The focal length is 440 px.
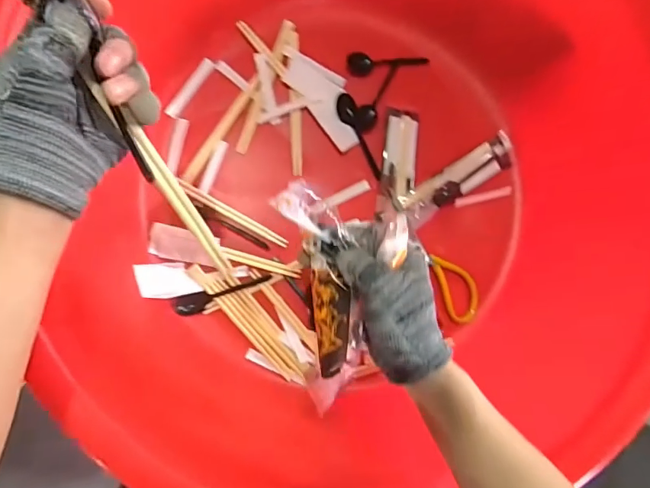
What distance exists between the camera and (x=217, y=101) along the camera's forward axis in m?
0.583

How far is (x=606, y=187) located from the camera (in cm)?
49.7

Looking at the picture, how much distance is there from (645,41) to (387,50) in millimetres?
302

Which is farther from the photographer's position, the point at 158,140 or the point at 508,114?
the point at 508,114

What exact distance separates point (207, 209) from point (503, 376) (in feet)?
1.406

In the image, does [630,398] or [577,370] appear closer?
[630,398]

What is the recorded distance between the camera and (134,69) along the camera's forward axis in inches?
11.14

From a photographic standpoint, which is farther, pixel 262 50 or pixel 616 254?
pixel 262 50

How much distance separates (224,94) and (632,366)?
1.827ft

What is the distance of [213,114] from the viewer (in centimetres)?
58.3

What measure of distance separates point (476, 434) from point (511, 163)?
1.420ft

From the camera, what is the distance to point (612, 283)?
1.565ft

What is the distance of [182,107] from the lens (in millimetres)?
581

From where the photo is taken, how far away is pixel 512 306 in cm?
57.0

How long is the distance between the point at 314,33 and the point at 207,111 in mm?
186

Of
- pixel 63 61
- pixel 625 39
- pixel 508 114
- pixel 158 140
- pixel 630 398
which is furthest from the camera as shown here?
pixel 508 114

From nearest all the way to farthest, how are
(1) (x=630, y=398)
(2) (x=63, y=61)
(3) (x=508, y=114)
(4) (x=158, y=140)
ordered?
(2) (x=63, y=61) < (1) (x=630, y=398) < (4) (x=158, y=140) < (3) (x=508, y=114)

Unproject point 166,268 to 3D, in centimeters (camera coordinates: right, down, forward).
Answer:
(-19.6, 3.0, 55.3)

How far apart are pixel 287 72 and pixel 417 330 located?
0.413 metres

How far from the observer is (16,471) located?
4.416ft

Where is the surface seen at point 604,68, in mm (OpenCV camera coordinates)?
(313, -196, 493)

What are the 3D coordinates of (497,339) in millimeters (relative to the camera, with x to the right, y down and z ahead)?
(221, 122, 565)

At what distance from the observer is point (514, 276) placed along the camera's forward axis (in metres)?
0.592
